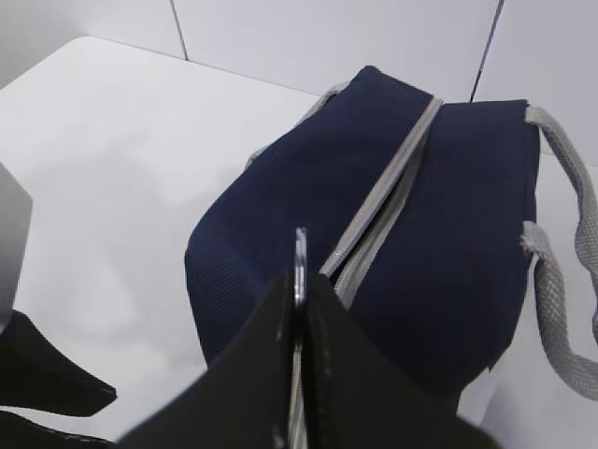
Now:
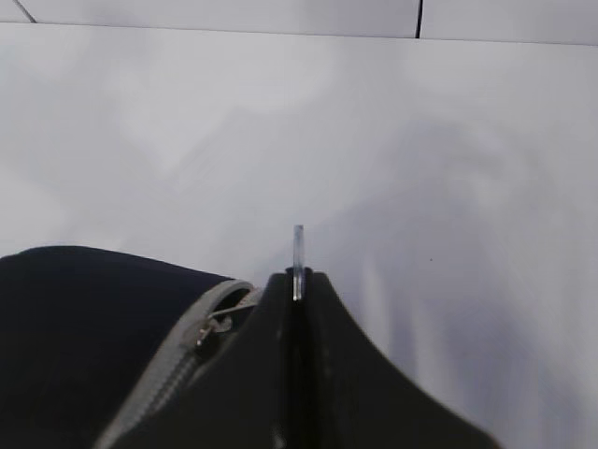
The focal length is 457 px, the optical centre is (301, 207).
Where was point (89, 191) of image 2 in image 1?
[212, 178]
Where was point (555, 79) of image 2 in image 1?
[559, 184]
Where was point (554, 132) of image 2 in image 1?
[552, 216]
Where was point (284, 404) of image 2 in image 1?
on the gripper
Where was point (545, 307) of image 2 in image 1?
[525, 325]
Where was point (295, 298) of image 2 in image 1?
on the gripper
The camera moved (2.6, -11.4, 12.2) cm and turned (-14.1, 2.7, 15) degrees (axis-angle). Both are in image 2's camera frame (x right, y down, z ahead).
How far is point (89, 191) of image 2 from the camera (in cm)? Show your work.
Match in image 1: (212, 178)
Lens distortion: small
Corrected for the turn = (212, 178) rotated by (14.1, -2.7, -15) degrees = (166, 90)
Shift in y = 90 - 191 = -101 px
Pixels from centre = 90 - 207 = -117 px
Depth = (focal length × move down - pixels from centre × move ahead) / shift = (457 × (-11.4) - (-117) × 12.2) / (-101) = (-5209.8 - (-1427.4)) / (-101) = -3782.4 / (-101) = 37.4 cm
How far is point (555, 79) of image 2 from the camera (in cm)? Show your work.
Match in image 1: (559, 184)
Lens distortion: small
Corrected for the turn = (559, 184) rotated by (14.1, -2.7, -15) degrees = (516, 3)
Shift in y = 3 - 79 = -76 px
Pixels from centre = 3 - 207 = -204 px
Depth = (focal length × move down - pixels from centre × move ahead) / shift = (457 × (-11.4) - (-204) × 12.2) / (-76) = (-5209.8 - (-2488.8)) / (-76) = -2721 / (-76) = 35.8 cm
